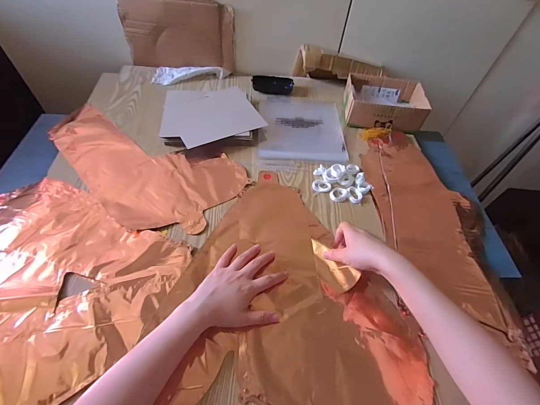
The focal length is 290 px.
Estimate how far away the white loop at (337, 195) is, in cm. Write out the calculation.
Edge pixels: (329, 194), (347, 194)
True span ≈ 3.6 cm
Span in the image = 347 - 329 = 18 px
Distance from the camera = focal length × true span / span in the image = 290 × 3.6 / 18 = 58.0 cm
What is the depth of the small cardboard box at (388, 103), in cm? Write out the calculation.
Edge pixels: (344, 99), (431, 108)
True span ≈ 21.6 cm
Span in the image = √((431 - 344)² + (108 - 99)²) = 87 px
Distance from the camera = focal length × true span / span in the image = 290 × 21.6 / 87 = 72.0 cm
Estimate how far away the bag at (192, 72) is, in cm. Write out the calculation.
Edge pixels: (153, 76), (227, 76)
True span ≈ 20.0 cm
Span in the image = 227 - 153 = 74 px
Distance from the camera = focal length × true span / span in the image = 290 × 20.0 / 74 = 78.4 cm
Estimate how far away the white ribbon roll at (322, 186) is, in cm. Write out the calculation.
Edge pixels: (311, 186), (331, 186)
True span ≈ 4.0 cm
Span in the image = 331 - 311 = 20 px
Distance from the camera = focal length × true span / span in the image = 290 × 4.0 / 20 = 58.0 cm
